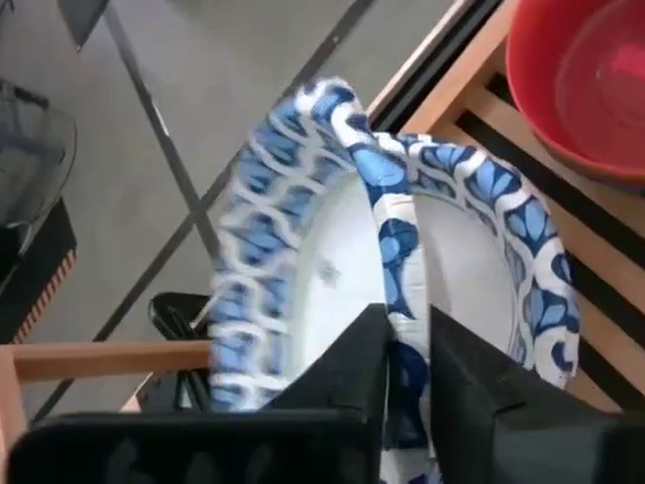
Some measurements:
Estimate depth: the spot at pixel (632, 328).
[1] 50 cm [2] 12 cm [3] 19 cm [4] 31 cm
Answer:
3
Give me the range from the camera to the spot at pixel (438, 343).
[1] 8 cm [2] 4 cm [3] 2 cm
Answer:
1
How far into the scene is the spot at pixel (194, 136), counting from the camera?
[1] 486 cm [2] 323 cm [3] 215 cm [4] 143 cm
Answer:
3
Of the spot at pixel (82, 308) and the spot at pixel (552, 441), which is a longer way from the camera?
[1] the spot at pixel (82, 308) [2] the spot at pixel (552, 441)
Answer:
1
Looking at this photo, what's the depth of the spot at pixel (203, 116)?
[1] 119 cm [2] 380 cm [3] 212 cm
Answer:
3
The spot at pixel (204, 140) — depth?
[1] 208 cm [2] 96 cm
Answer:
1
